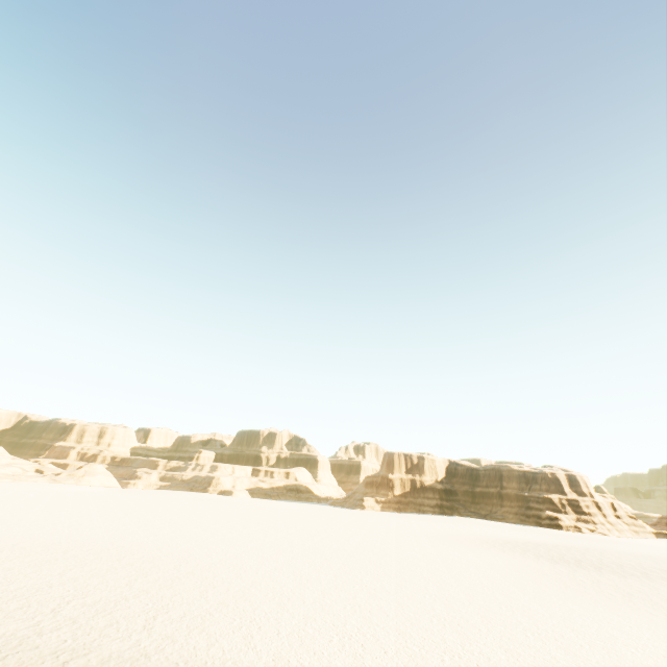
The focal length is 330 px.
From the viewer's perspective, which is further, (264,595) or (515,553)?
(515,553)

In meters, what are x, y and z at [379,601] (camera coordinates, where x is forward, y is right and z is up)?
(15.99, 2.22, -12.87)

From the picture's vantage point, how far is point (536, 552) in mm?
37250

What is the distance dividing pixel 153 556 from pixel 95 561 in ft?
10.8

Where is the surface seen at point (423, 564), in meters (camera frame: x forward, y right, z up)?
(25.61, 6.92, -17.73)

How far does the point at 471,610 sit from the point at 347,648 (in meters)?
8.39

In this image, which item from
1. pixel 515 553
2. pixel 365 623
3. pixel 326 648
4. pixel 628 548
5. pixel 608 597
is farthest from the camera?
pixel 628 548

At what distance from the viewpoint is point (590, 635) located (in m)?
14.1

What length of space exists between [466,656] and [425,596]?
685cm

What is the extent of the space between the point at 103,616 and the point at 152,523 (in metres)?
25.8

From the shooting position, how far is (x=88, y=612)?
39.4ft

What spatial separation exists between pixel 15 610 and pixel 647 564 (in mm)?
53517

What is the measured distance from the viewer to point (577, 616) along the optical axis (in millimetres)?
16438

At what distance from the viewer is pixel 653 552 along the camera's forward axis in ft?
157

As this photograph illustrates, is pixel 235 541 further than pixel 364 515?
No

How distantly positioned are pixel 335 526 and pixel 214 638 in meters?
37.9

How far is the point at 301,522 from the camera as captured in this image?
46.4m

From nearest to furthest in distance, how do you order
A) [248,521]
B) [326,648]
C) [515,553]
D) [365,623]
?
[326,648], [365,623], [515,553], [248,521]

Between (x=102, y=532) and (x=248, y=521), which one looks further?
(x=248, y=521)

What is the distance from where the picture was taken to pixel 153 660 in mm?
9336

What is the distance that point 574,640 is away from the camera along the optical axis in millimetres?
13414

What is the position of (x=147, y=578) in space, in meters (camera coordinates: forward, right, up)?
(16.31, -9.10, -12.00)

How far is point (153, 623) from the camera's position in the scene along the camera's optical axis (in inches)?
456
